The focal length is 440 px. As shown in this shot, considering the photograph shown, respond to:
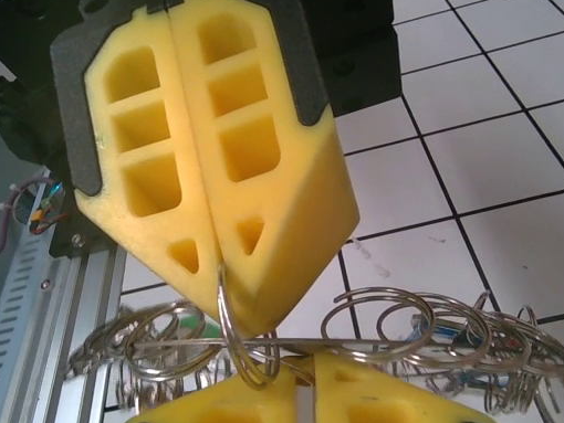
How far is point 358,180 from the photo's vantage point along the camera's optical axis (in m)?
0.403

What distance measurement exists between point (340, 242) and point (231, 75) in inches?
1.53

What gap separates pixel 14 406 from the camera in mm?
350

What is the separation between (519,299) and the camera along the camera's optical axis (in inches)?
11.85

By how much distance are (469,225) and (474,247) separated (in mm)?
21

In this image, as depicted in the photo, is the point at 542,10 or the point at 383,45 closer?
the point at 383,45

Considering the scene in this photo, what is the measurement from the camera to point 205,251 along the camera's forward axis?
0.075 m

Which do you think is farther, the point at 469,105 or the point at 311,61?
the point at 469,105

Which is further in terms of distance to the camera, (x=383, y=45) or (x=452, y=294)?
(x=452, y=294)

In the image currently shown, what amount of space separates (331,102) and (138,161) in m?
0.076

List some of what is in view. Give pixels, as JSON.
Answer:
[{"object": "keyring", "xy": [227, 319]}]

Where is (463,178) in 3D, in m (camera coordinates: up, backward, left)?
(0.029, -0.375, -0.159)

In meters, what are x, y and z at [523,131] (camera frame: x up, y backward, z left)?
(0.073, -0.389, -0.220)

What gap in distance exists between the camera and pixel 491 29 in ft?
1.603

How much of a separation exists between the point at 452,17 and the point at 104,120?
0.544 meters

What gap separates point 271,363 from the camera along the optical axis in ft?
0.271

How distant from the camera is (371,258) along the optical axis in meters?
0.351

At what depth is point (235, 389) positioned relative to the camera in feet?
0.244
